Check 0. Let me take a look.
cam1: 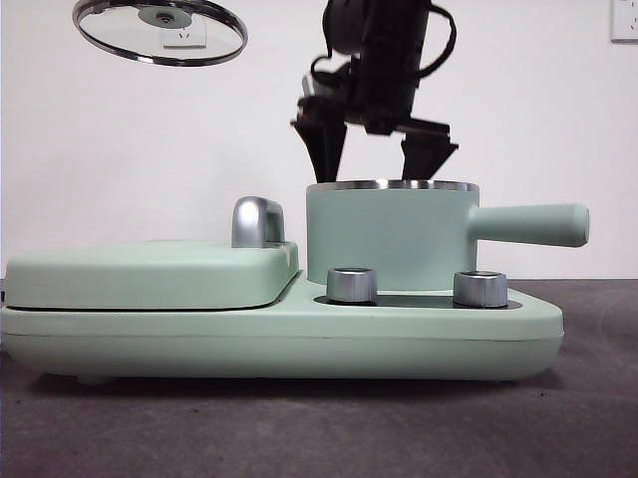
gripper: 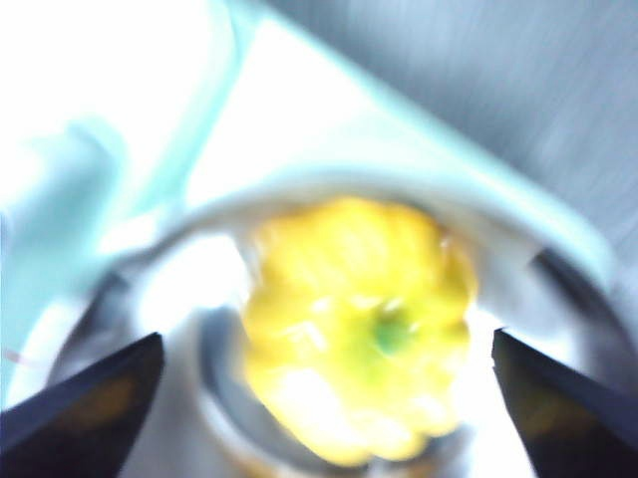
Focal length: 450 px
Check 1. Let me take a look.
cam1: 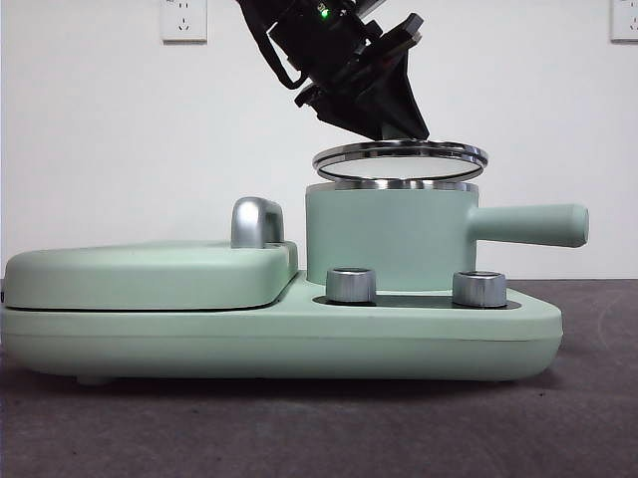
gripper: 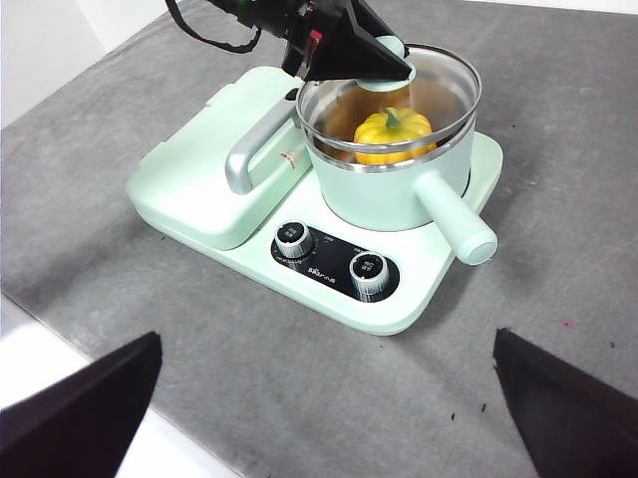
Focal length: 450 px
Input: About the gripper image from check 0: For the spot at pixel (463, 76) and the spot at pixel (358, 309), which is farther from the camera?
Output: the spot at pixel (463, 76)
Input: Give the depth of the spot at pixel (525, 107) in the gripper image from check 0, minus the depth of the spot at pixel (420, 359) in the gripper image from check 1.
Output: -18.0cm
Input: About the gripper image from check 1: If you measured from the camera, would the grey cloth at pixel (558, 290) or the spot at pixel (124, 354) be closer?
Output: the spot at pixel (124, 354)
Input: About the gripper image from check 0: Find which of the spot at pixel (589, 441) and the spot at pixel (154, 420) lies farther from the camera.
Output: the spot at pixel (154, 420)
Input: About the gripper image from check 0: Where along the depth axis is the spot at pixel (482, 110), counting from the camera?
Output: about 22.3cm
